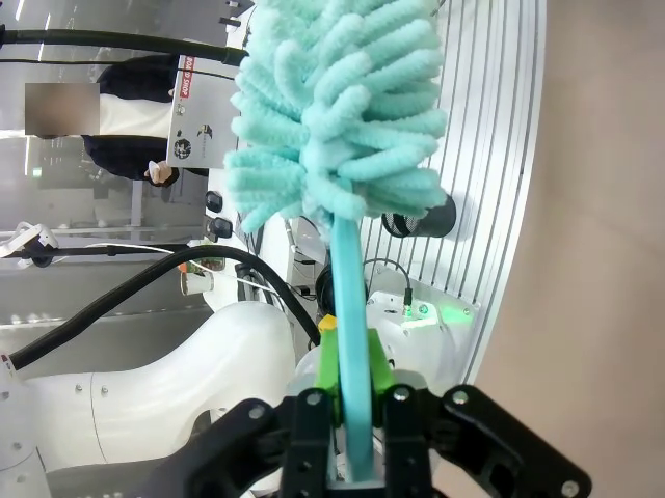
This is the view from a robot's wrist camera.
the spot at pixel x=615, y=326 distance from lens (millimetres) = 282
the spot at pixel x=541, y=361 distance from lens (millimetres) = 346
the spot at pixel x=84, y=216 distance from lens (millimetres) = 2127
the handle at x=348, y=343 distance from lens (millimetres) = 109
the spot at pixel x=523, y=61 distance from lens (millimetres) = 461
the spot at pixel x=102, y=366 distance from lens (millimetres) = 2355
